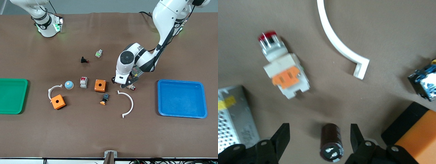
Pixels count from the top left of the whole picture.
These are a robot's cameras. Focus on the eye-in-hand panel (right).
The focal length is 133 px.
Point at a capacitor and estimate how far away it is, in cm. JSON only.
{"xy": [330, 142], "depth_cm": 16.5}
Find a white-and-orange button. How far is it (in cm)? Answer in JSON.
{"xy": [283, 70], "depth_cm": 15.5}
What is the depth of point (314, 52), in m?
0.180
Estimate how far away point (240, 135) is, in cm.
16.9
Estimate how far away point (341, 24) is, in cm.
17.3
